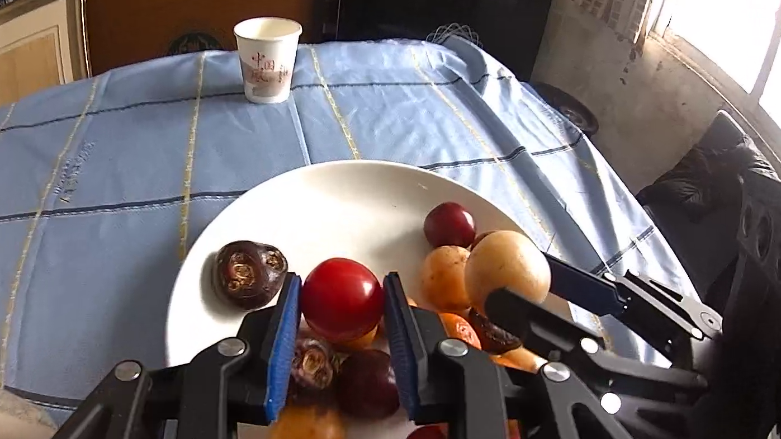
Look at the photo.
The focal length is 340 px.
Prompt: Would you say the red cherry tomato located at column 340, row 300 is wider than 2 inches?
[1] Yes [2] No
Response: [2]

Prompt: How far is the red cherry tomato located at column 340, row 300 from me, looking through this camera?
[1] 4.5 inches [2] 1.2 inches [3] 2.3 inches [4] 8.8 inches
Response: [1]

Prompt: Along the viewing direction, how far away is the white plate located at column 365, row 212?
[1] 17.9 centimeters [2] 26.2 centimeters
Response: [2]

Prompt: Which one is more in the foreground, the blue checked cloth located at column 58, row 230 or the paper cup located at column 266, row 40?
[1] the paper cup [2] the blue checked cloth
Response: [2]

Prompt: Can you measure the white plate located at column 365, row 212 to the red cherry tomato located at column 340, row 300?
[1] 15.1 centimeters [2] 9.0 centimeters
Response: [1]

